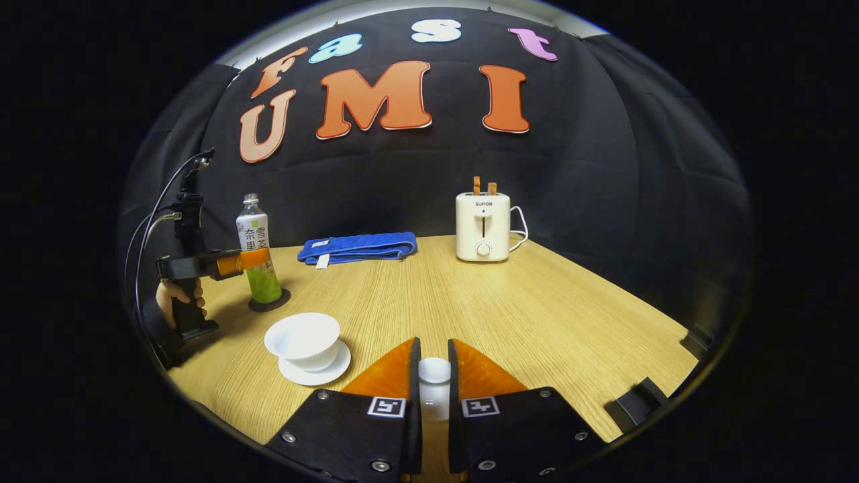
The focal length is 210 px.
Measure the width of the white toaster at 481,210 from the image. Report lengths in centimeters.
The span of the white toaster at 481,210 from edge to edge is 12.0 centimeters.
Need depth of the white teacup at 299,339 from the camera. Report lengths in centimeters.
In this image, the depth of the white teacup at 299,339 is roughly 16.0 centimeters.
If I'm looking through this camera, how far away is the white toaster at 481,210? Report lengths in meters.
The distance between the lens and the white toaster at 481,210 is 0.444 meters.
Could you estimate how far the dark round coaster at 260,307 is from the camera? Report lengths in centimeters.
From the lens, the dark round coaster at 260,307 is about 28.5 centimeters away.
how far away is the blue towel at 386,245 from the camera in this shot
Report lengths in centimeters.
The estimated depth of the blue towel at 386,245 from the camera is 56.2 centimeters.
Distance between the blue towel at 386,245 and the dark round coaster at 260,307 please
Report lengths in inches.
The straight-line distance between the blue towel at 386,245 and the dark round coaster at 260,307 is 14.2 inches.
